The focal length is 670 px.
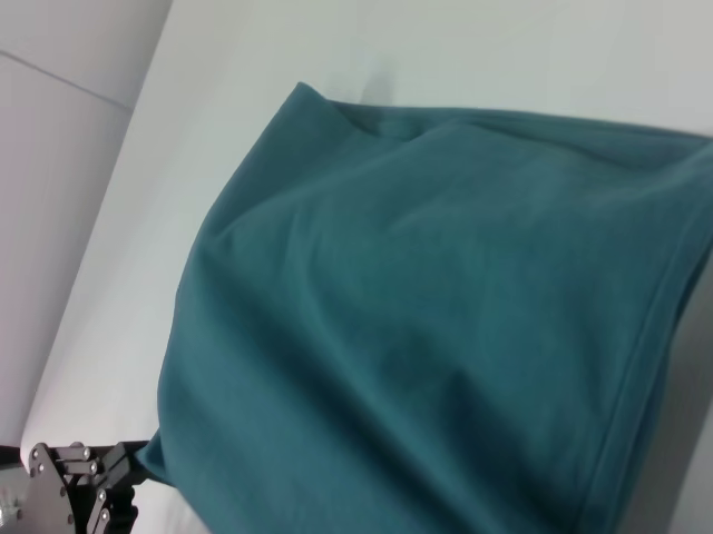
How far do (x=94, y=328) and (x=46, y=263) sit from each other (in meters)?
0.158

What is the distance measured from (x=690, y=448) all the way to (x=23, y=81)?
0.732 meters

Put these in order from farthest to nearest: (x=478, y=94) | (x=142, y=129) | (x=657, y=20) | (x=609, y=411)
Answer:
(x=142, y=129) → (x=478, y=94) → (x=657, y=20) → (x=609, y=411)

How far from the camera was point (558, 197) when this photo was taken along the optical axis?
257mm

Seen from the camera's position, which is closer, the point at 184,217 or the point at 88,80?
the point at 184,217

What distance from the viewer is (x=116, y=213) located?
0.700m

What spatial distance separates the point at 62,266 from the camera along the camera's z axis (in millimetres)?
771

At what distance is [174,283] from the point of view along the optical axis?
0.541 m

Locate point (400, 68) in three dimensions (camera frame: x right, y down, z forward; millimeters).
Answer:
(22, -116, 388)

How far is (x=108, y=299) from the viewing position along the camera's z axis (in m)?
0.644

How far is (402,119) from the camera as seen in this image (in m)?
0.344

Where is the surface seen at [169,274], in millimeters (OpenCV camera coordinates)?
(-157, 4, 552)

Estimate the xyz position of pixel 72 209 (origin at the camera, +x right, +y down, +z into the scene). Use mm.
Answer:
(-328, -68, 771)

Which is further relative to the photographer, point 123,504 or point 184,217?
point 184,217

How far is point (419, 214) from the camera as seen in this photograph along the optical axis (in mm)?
302

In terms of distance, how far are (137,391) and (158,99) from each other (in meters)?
0.319

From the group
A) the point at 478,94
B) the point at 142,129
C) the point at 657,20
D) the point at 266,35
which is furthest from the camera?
the point at 142,129

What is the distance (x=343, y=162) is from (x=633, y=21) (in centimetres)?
15.7

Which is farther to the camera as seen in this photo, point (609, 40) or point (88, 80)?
point (88, 80)

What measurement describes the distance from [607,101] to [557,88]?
28 mm

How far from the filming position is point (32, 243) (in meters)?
0.749

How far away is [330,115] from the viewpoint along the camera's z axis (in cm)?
39.3

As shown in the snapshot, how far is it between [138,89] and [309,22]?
37.3 cm
